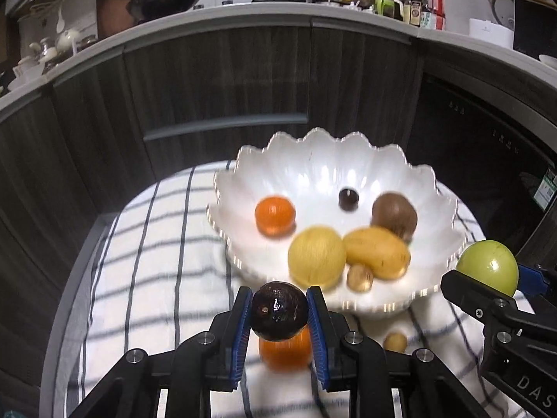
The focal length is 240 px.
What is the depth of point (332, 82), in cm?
65.8
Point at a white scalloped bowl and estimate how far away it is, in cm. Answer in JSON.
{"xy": [308, 169], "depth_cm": 35.3}
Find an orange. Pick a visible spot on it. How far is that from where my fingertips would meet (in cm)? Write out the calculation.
Where the fingertips would meet: at (278, 295), depth ≈ 13.1 cm
Orange: at (274, 213), depth ≈ 26.1 cm
Ahead = object depth - fingertip depth = 26.1 - 13.1 = 13.0 cm
Right of the fingertips ≈ -0.5 cm
Down from the fingertips ≈ -5.6 cm
Straight-line distance = √(ahead² + right² + down²) = √(13.0² + (-0.5)² + (-5.6)²) = 14.2 cm
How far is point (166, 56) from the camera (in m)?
0.530
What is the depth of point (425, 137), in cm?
67.9
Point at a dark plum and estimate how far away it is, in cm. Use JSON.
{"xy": [278, 315], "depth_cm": 10.6}
